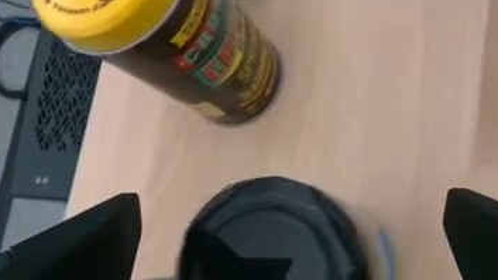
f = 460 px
In this image, the yellow-lidded jar at x=157, y=7 sits on the gripper's left.
To face the yellow-lidded jar at x=157, y=7 head-on, the arm should shift in its camera frame up.
